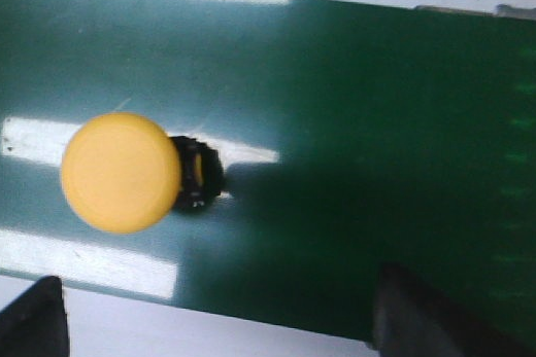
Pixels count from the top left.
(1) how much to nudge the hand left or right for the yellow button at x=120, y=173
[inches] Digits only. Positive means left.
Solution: +1.1
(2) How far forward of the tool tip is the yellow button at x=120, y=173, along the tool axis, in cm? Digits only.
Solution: 2.8
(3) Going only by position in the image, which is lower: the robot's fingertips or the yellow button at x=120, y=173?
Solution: the robot's fingertips
